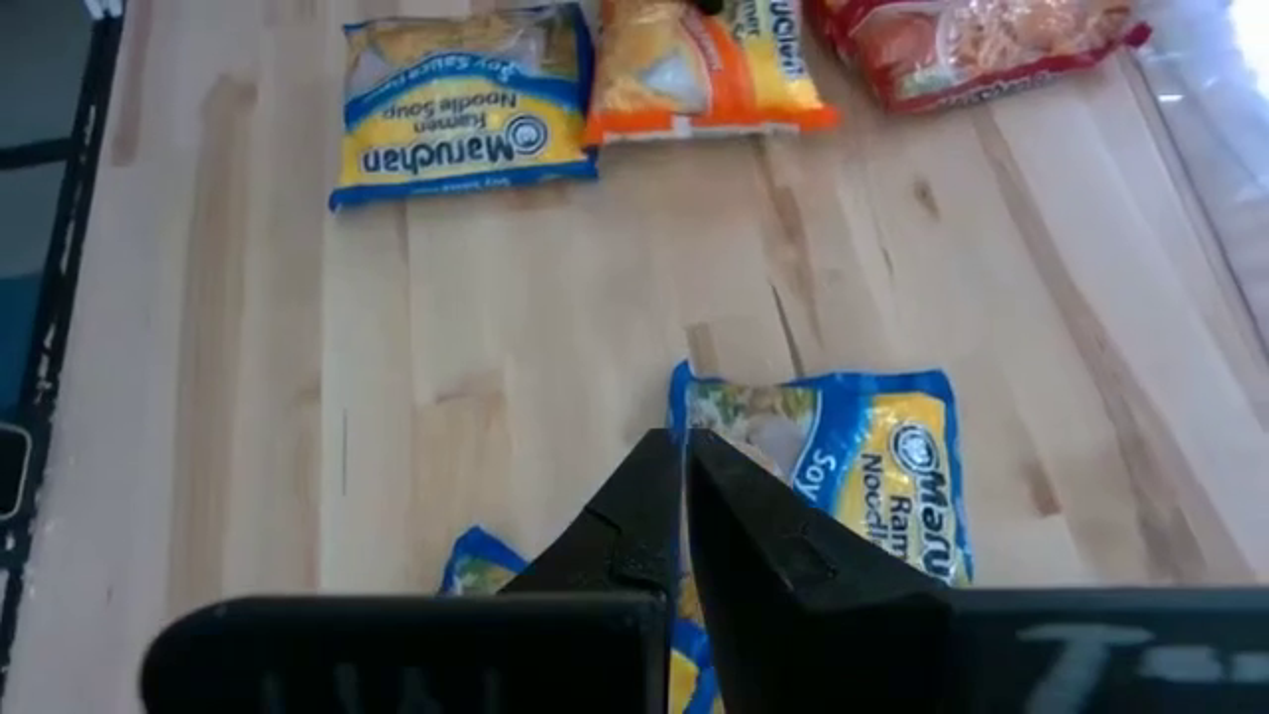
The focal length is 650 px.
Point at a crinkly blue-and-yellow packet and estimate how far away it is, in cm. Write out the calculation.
Location: (464, 88)
Edges: (344, 115), (587, 94)
Size in the image = sqrt((587 - 344)**2 + (115 - 94)**2) = 244 px
Real size ~ 12.6 cm
Depth = focal length * real size / size in the image = 650 * 12.6 / 244 = 33.6 cm
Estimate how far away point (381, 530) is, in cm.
28.1
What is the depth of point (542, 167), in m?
0.32
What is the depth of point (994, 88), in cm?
31.7
